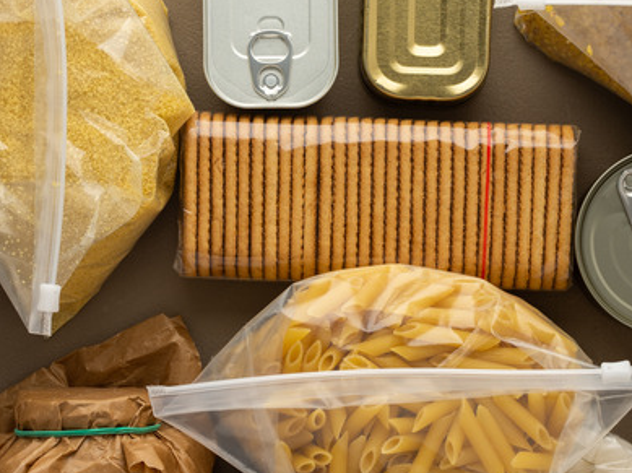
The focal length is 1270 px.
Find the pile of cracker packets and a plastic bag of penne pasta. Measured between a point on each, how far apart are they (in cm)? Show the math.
Pile of cracker packets: at (377, 197), depth ≈ 57.3 cm
Plastic bag of penne pasta: at (403, 397), depth ≈ 52.9 cm
Offset across the image ≈ 8.7 cm
Depth offset = 57.3 - 52.9 = 4.4 cm
Distance = √(offset across the image² + depth offset²) = √(8.7² + 4.4²) = 9.7 cm
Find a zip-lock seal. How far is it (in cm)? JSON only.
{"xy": [385, 387], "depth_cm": 52.9}
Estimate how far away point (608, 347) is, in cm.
61.4
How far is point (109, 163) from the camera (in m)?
0.549
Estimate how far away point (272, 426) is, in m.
0.537
